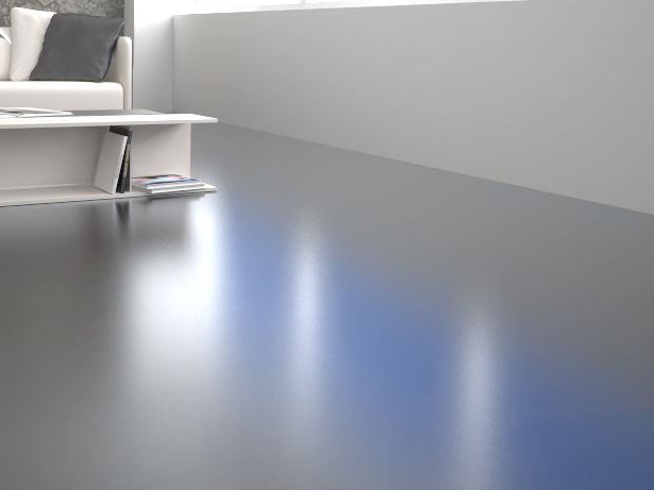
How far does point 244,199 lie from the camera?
3880 mm

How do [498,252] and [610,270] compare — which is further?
[498,252]

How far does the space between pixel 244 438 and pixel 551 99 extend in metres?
2.97

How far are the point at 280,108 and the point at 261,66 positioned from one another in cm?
43

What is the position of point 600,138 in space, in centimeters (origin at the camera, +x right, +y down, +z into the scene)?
(116, -45, 395)

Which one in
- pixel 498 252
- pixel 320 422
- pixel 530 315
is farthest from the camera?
pixel 498 252

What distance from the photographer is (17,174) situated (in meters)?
3.88

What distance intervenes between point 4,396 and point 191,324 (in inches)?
21.0

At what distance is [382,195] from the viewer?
4.07 metres

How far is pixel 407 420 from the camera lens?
1.69 m

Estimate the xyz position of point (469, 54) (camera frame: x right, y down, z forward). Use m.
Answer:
(0.72, -0.95, 4.63)

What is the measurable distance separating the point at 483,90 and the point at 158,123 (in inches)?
65.1

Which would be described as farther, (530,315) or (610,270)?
(610,270)

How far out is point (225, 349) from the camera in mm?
2039

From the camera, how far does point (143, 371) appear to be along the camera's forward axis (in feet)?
6.22

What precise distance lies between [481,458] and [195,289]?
1134mm

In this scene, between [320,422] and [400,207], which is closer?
[320,422]

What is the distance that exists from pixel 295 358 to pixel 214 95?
571cm

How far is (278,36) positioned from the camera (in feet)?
21.0

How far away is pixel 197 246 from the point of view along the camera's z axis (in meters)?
3.00

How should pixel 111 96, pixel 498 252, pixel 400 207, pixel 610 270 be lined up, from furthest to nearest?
1. pixel 111 96
2. pixel 400 207
3. pixel 498 252
4. pixel 610 270

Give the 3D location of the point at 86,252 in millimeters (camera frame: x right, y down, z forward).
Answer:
(-733, 20, 2881)

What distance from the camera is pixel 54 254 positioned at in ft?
9.33
